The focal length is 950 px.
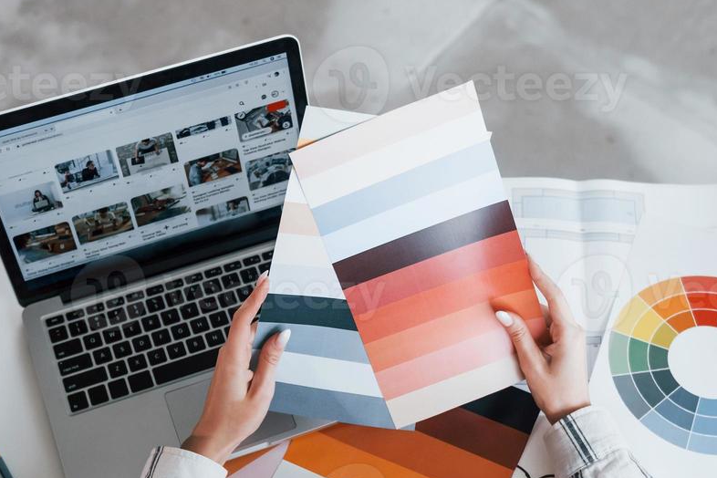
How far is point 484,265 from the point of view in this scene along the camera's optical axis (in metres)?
1.05

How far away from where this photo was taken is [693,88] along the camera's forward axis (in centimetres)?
221

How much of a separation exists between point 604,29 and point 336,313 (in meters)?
1.52

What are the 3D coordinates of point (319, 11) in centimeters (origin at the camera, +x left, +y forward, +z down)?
(9, 235, -54)

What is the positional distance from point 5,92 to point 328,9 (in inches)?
30.6

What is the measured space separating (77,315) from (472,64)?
54.1 inches

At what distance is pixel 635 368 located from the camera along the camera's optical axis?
108 cm

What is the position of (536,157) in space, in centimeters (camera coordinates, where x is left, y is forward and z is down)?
(-40, 214, -18)

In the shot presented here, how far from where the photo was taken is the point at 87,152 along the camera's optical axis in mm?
1054

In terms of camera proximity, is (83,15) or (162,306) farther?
(83,15)

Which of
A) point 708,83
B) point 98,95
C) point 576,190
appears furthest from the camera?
point 708,83

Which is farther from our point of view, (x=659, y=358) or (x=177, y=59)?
(x=177, y=59)

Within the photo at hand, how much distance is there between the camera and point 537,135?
85.5 inches

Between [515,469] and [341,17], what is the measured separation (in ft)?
5.09

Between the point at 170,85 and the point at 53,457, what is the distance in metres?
0.44

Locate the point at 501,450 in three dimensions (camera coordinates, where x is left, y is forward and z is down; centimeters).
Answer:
(-16, 103, 23)

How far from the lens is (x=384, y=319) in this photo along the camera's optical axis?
1.04 metres

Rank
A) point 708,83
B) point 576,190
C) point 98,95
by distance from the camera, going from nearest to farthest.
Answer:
point 98,95 → point 576,190 → point 708,83

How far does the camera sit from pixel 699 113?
2171mm

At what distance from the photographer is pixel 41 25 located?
2375mm

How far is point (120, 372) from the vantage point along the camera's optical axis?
111 centimetres

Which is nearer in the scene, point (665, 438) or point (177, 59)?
point (665, 438)

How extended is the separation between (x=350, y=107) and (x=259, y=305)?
4.14 ft
